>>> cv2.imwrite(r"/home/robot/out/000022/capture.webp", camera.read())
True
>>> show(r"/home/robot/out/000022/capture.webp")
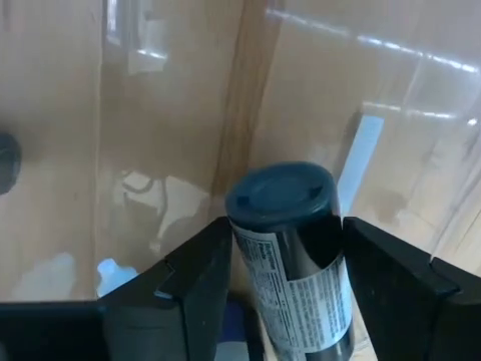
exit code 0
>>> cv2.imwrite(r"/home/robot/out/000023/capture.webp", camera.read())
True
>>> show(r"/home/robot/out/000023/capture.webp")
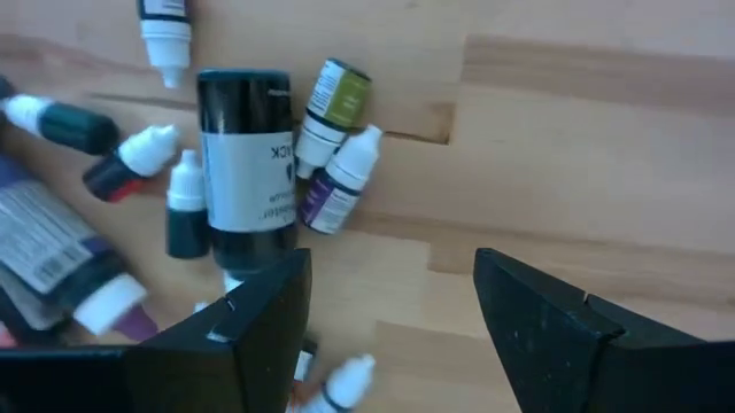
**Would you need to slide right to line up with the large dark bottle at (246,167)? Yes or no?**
No

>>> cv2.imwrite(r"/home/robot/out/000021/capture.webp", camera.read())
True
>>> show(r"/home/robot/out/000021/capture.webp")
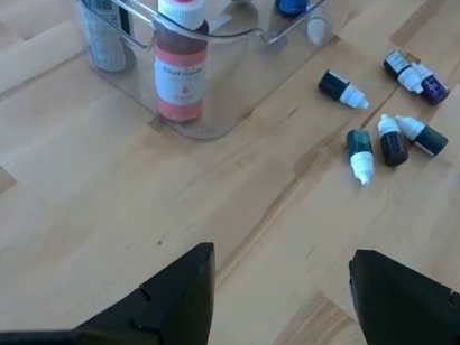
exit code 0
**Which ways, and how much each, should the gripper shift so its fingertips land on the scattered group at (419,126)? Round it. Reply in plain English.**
13 centimeters to the right, 1 centimeter up and 22 centimeters forward in the hand's frame.

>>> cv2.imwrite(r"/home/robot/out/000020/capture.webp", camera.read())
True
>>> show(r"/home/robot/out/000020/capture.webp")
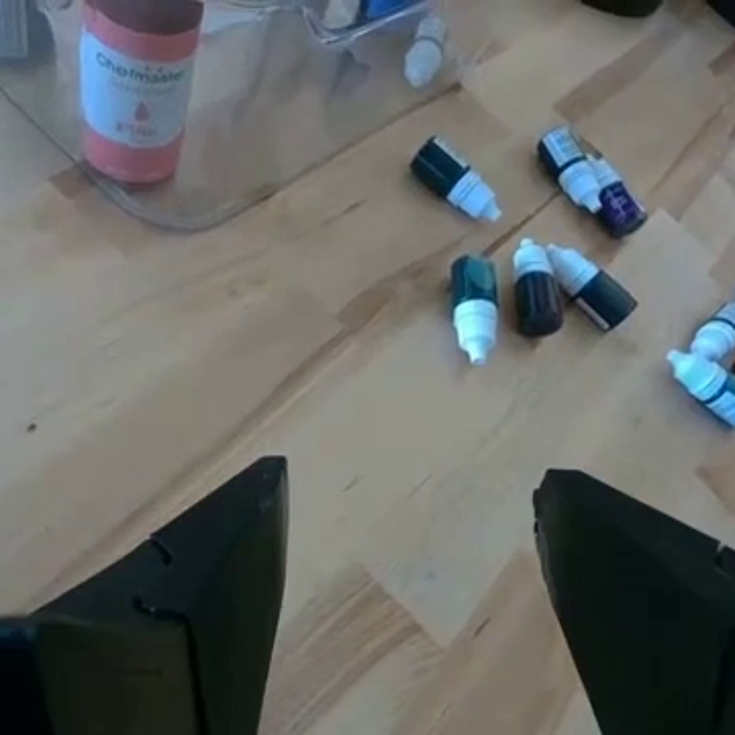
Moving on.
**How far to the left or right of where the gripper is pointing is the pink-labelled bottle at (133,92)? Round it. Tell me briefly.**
8 centimeters to the left or so.

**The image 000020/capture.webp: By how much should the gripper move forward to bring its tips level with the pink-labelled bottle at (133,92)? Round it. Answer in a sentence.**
I'd say 14 centimeters.

